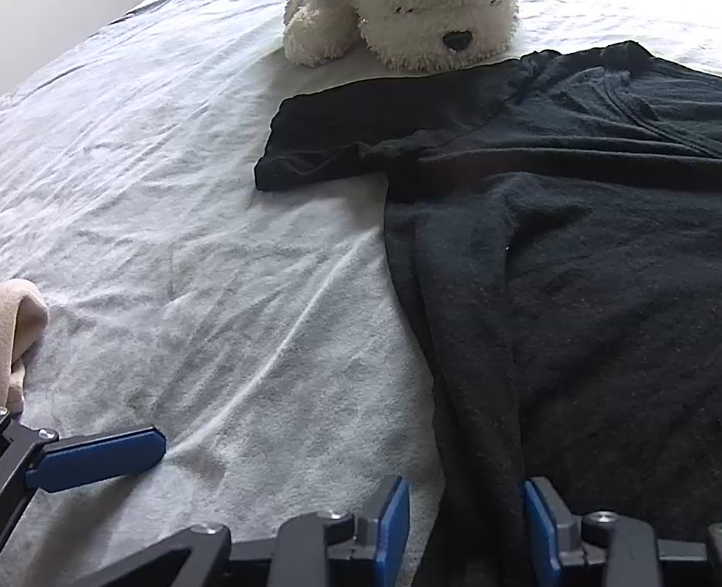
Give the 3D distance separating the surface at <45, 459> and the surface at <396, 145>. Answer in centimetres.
21 centimetres

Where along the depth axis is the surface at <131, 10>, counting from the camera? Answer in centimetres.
Estimated at 113 centimetres.

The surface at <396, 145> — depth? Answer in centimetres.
It's roughly 29 centimetres from the lens.

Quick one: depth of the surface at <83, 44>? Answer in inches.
Close to 41 inches.

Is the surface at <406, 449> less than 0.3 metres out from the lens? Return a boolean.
True

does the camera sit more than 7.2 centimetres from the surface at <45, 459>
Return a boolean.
True

